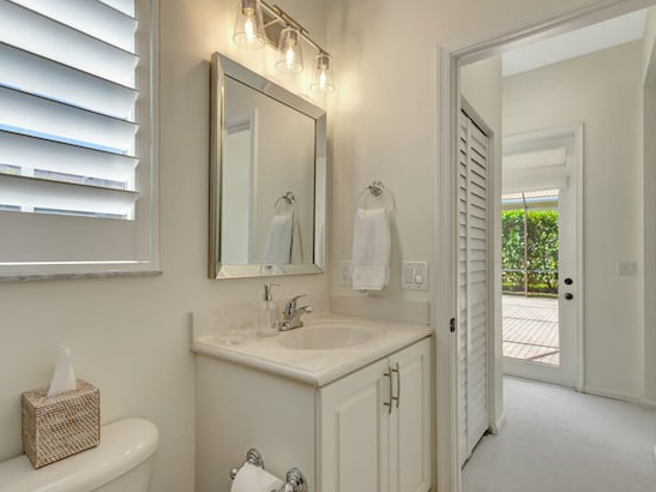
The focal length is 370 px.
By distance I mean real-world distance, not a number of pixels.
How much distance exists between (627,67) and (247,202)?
11.1ft

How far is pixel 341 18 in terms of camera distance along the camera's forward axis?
1.88m

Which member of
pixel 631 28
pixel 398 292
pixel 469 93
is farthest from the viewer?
pixel 631 28

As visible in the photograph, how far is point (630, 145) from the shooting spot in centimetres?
303

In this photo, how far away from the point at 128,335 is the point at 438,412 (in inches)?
48.0

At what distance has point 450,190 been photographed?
157cm

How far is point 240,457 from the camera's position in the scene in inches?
43.8

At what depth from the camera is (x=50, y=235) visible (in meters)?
0.92

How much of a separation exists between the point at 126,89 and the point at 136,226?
392mm

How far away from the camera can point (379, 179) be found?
173cm

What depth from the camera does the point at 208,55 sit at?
1.32 m

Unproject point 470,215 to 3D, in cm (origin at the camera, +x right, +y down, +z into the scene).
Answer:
(80, -17, 213)

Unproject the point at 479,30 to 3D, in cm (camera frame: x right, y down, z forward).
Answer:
(59, -84, 150)

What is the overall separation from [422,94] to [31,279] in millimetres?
1526

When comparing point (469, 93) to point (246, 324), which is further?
point (469, 93)

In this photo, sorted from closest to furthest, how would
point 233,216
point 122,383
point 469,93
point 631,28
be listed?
point 122,383 → point 233,216 → point 469,93 → point 631,28

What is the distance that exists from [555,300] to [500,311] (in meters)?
1.24

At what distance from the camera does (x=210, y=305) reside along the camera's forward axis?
4.30 feet

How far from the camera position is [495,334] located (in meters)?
2.45

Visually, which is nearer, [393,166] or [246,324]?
[246,324]

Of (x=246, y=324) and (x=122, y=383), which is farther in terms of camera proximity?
(x=246, y=324)

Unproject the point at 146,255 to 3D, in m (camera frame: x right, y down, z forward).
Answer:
(-0.55, 0.03, 1.11)

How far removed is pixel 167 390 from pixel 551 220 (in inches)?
136
